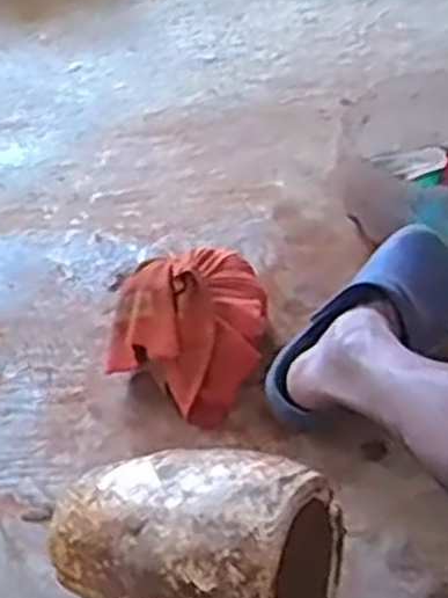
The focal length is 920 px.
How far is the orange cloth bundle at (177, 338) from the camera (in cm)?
99.7
